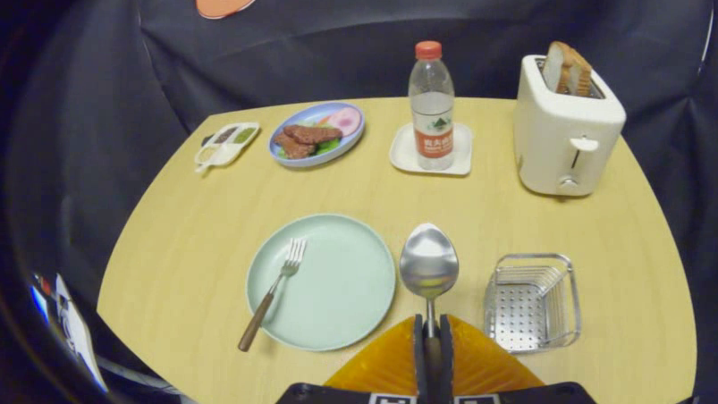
Is the white toaster near [566, 134] more in the foreground than point [395, 185]?
Yes.
Which of the wooden handle near [255, 324] or the small sauce tray near [227, 143] is the shorter distance from the camera? Tell me briefly.
It looks like the wooden handle is nearer.
Please determine how far apart the wooden handle near [255, 324] and the wooden table near [195, 241] are. Report lengths in mm. Tell me briefly.
Best guess: 276 mm.
I'd like to know the distance between the pale green plate near [338, 295] and the white toaster near [566, 134]. Report lengths in mm. Tell me briefly.
I'd say 370 mm.
